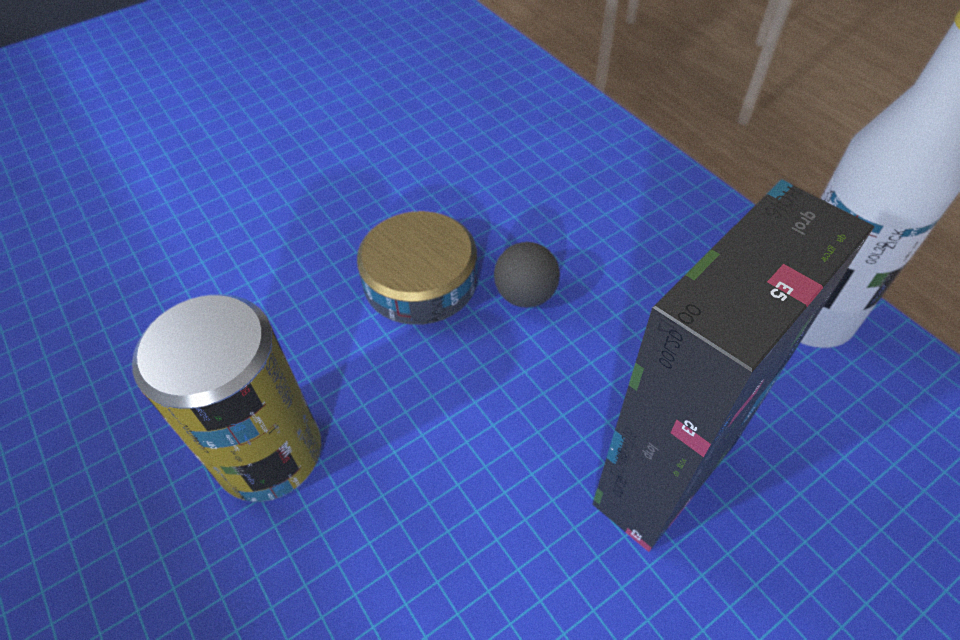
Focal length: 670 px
Is the can at (418, 267) nearer than 30 in to the camera or not? Reply YES or NO.
Answer: YES.
Which would the camera see as farther away: the spot at pixel (905, 59) or the box at (720, 353)?
Answer: The spot at pixel (905, 59).
So how far away from us is the spot at pixel (295, 353) in this picture?
Answer: 18.2 in.
Please tell me the depth of the spot at pixel (891, 196) as seen from the camera.
Answer: 13.9 in.
What's the as-the-crow-flies distance from the spot at pixel (891, 196) to the box at (720, 353)?
Answer: 7.7 in.
